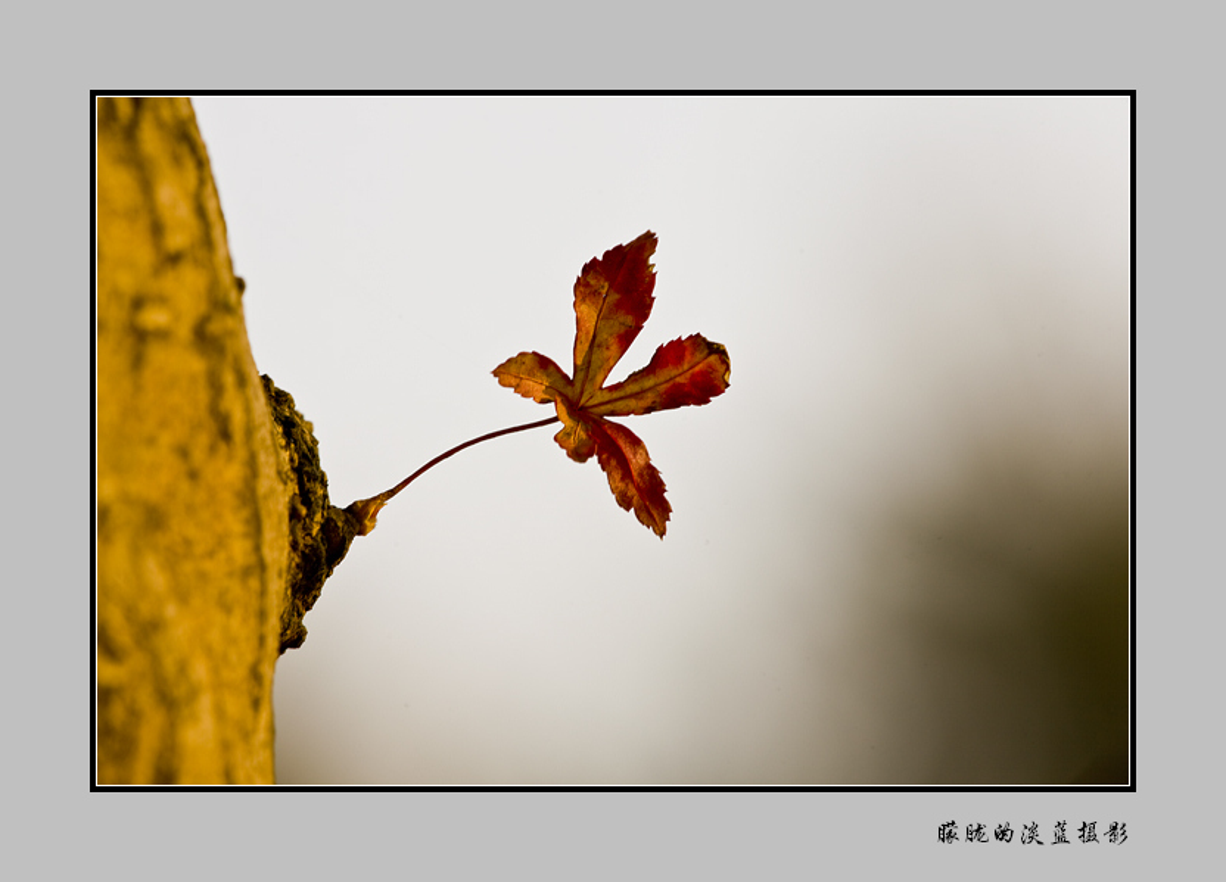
Q: Estimate the true distance between the orange leaf at (635, 395) and the leaf stem at (386, 496). (in inches)
A: approx. 1.7 inches
Q: What depth does the camera see the leaf stem at (386, 496) at (inches)?
A: approx. 5.4 inches
Q: Depth of the orange leaf at (635, 395) from the viewer (inches)?
A: approx. 5.5 inches
Q: Camera distance of point (967, 704) (inches)?
A: approx. 6.4 inches
